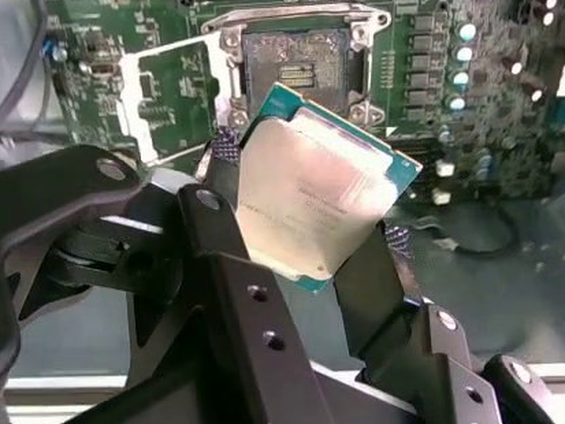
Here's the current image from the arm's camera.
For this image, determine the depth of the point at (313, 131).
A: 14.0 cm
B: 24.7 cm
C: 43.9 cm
A
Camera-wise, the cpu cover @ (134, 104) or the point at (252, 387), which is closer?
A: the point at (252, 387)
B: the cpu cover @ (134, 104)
A
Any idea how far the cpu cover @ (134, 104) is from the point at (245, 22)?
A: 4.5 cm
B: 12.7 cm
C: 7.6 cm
C
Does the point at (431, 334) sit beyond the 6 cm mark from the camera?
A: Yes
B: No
A
